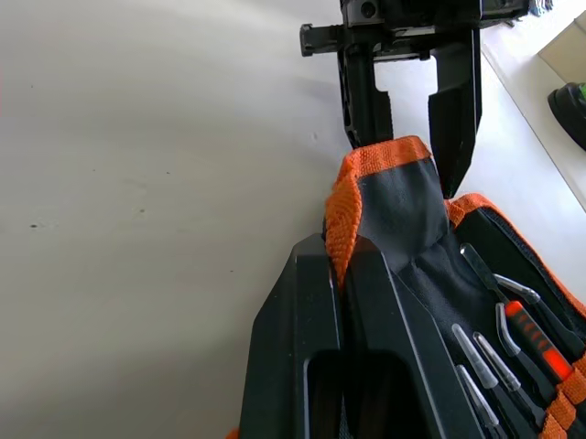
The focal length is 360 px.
The distance from the camera to the spot at (x=548, y=100) is 14 inches.
Comparing the spot at (x=530, y=346) with the spot at (x=266, y=61), the object at greater depth is the spot at (x=266, y=61).
The nearer to the camera, of the spot at (x=304, y=265) and the spot at (x=334, y=26), is the spot at (x=304, y=265).
From the camera's viewpoint, the farther of the spot at (x=569, y=302) and the spot at (x=152, y=204) is the spot at (x=569, y=302).
Between the spot at (x=266, y=61) and the spot at (x=530, y=346), the distance is 7 inches.
The spot at (x=304, y=265) and the spot at (x=334, y=26) sit about 5 inches from each other.
